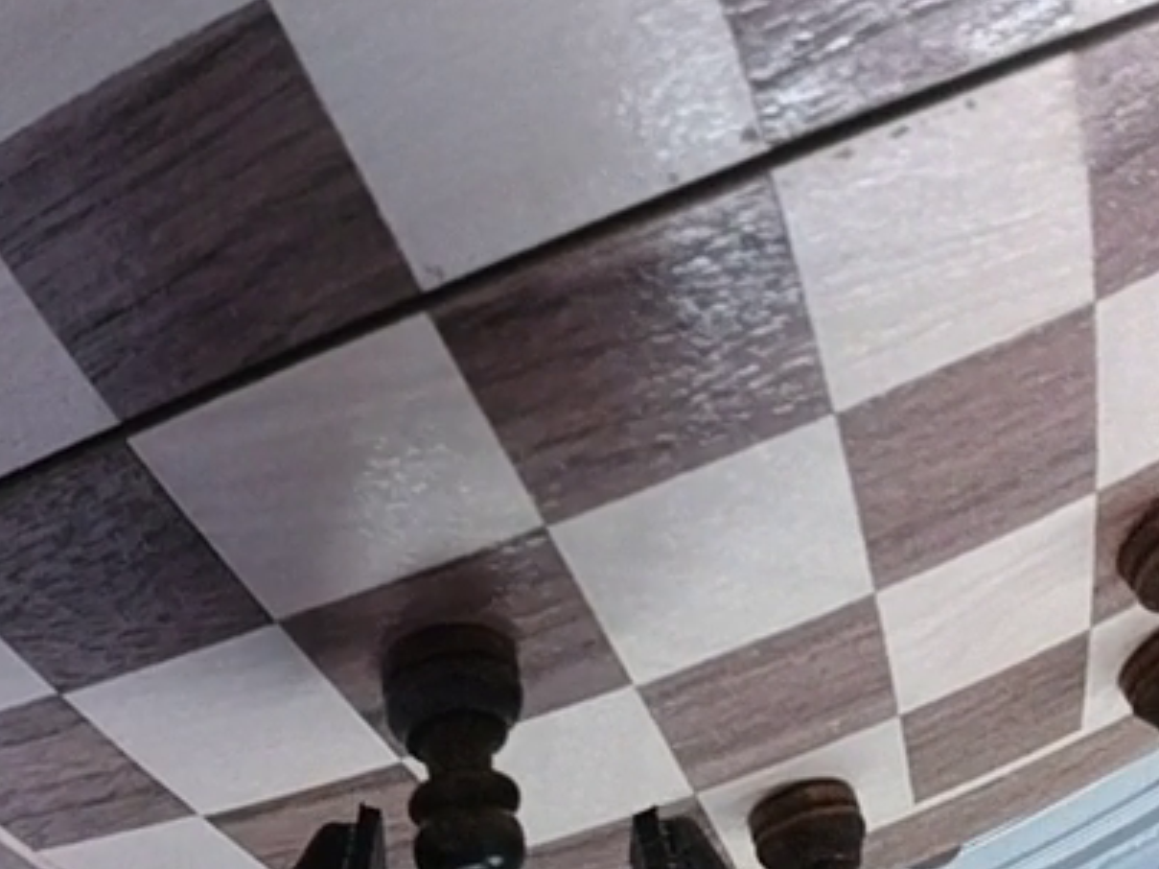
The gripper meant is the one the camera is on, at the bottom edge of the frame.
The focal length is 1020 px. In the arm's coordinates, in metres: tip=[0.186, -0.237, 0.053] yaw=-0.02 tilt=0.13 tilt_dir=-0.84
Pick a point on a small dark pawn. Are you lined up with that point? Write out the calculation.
Small dark pawn: at (450, 674)
Where the gripper would land: (507, 860)
Error right in the image: about -0.003 m
Error up in the image: about 0.009 m
Image right, in the arm's axes = (cos(yaw), sin(yaw)) = (cos(-0.02), sin(-0.02)) = (1.000, -0.020)
Image up, in the arm's axes = (-sin(yaw), cos(yaw)) = (0.020, 1.000)
Move = error right * image right + error up * image up = -0.003 * (1.000, -0.020) + 0.009 * (0.020, 1.000) = (-0.003, 0.009) m
Target = tip + move = (0.186, -0.237) + (-0.003, 0.009) = (0.183, -0.228) m
Length of the move = sqrt((-0.003)^2 + 0.009^2) = 0.009 m
Lined up (within 0.02 m)? 0.009 < 0.02, so yes
